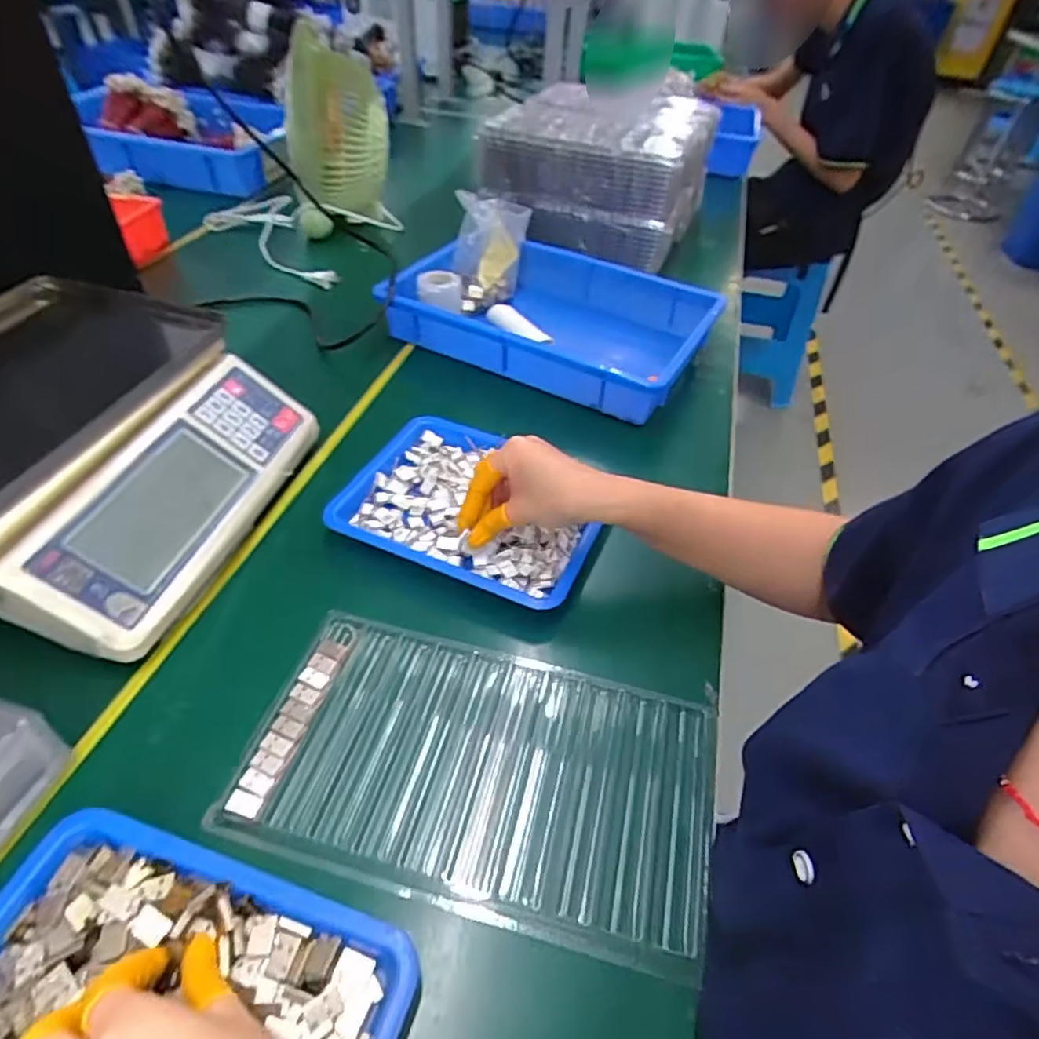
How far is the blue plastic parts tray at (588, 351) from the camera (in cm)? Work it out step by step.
Edges: (402, 271), (688, 367)
Physical size: about 37.5 cm
Size in the image = sqrt((688 - 402)^2 + (367 - 271)^2) = 302 px
Focal length: about 620 px
Depth = focal length * physical size / size in the image = 620 * 37.5 / 302 = 77.0 cm
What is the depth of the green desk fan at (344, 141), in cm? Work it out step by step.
Edges: (312, 17), (325, 238)
Physical size: about 33.6 cm
Size in the image = sqrt((325 - 312)^2 + (238 - 17)^2) = 221 px
Depth = focal length * physical size / size in the image = 620 * 33.6 / 221 = 94.3 cm
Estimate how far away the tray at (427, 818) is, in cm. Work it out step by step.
Edges: (239, 756), (705, 890)
Physical size: about 31.5 cm
Size in the image = sqrt((705 - 239)^2 + (890 - 756)^2) = 485 px
Depth = focal length * physical size / size in the image = 620 * 31.5 / 485 = 40.3 cm
